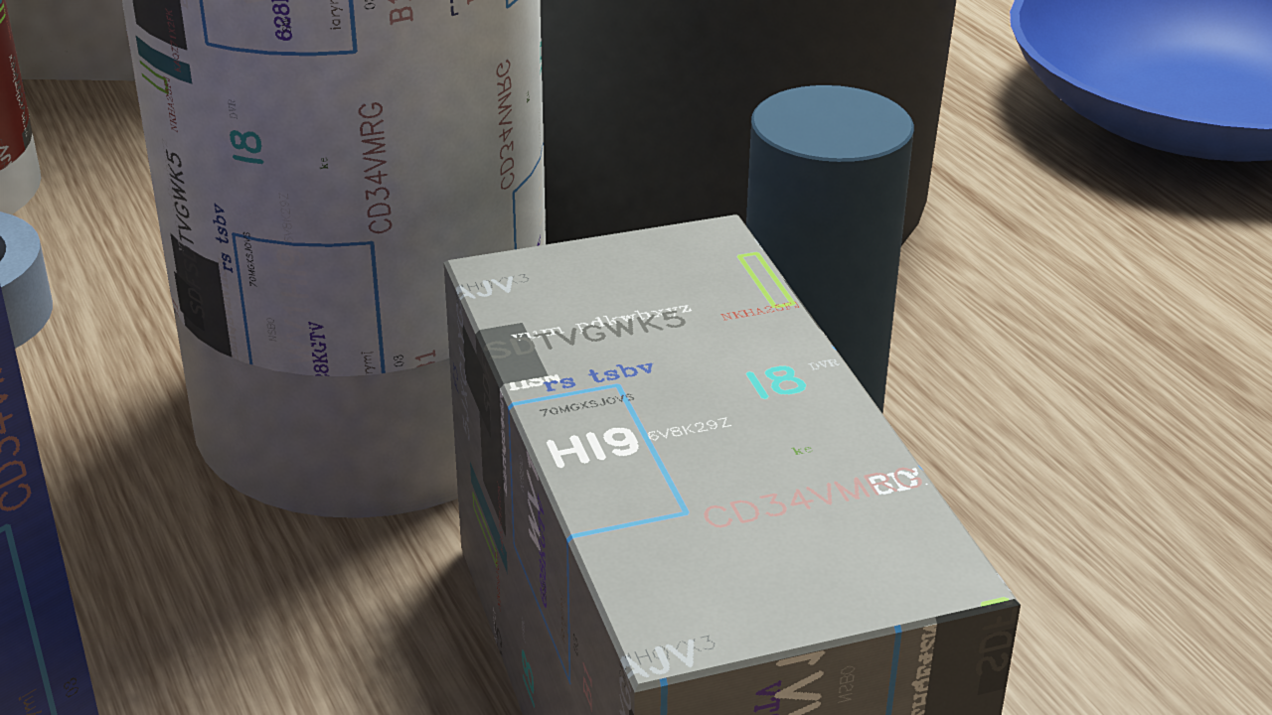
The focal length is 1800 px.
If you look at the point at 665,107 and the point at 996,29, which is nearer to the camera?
the point at 665,107

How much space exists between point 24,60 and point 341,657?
11.97 inches

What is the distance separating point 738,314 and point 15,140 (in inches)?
10.62

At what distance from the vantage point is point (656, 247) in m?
0.365

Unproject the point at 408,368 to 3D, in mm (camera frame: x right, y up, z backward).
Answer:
(-50, -2, -394)

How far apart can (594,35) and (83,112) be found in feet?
0.722

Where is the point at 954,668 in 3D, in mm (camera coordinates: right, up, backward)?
(50, -49, -284)

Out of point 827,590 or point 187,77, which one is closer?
point 827,590

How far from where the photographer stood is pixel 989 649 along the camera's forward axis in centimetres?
28.4

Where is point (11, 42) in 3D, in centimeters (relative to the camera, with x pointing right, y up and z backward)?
(-17.8, 9.0, -51.4)

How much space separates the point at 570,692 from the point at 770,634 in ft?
0.169

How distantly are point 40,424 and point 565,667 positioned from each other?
0.627 feet

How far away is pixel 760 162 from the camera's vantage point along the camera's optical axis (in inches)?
15.40

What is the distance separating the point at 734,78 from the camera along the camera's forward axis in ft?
1.452

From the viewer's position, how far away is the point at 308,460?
1.330 feet

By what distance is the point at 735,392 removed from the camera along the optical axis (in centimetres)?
32.4

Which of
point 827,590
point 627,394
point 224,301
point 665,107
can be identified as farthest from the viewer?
point 665,107

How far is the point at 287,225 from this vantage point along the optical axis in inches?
14.56

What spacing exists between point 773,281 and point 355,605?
0.117 meters

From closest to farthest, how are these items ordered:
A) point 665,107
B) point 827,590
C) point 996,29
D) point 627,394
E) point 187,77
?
1. point 827,590
2. point 627,394
3. point 187,77
4. point 665,107
5. point 996,29

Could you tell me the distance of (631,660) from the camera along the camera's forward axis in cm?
26.8

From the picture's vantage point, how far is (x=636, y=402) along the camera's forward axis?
1.055 ft

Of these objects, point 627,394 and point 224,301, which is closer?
point 627,394
